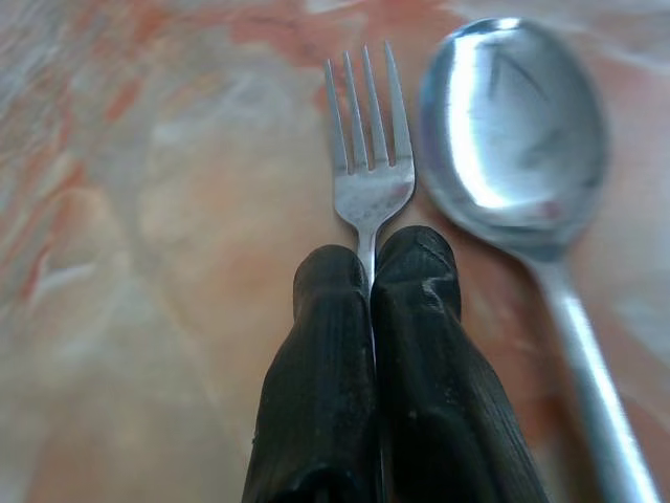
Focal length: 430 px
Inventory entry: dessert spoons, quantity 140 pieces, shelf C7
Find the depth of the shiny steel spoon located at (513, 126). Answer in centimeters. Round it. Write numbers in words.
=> ten centimetres
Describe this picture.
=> Two black gripper fingers close around a metal fork beside a shiny spoon on a marbled orange and grey surface.
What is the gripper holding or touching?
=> A metal fork
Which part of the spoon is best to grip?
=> Handle
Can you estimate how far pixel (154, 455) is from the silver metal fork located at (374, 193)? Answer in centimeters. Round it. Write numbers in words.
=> nine centimetres
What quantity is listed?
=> The listed quantity is 140 pieces.
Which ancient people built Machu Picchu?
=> Machu Picchu was built by the Inca.
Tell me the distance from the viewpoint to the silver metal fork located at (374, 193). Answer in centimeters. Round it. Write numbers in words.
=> twelve centimetres
